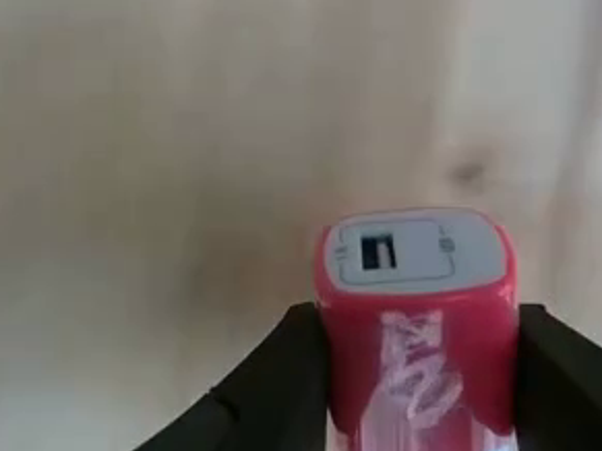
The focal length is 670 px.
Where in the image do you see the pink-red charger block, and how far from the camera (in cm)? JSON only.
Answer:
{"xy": [414, 348], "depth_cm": 9.0}

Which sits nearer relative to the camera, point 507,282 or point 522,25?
point 507,282

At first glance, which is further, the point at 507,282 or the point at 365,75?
the point at 365,75

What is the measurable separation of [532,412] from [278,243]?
0.053 meters

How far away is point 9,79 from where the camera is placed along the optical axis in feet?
0.342

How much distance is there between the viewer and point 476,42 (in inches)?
4.92

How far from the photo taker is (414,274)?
0.091 meters

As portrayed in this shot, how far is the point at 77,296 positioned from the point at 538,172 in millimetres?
91

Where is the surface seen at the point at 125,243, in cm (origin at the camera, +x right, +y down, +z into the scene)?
(-2.8, 0.3, 11.4)

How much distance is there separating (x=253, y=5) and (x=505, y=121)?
2.12 inches

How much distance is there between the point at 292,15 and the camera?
114 millimetres

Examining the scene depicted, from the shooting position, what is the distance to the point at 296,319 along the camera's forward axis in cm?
10.0

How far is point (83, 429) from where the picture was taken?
0.118 meters

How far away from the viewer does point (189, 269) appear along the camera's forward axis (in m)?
0.118

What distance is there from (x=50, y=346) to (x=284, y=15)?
67 millimetres

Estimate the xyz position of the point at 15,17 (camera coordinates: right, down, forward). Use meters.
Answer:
(-0.041, -0.030, 0.103)

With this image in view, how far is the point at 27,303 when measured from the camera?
111 millimetres

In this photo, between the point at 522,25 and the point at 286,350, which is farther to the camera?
the point at 522,25
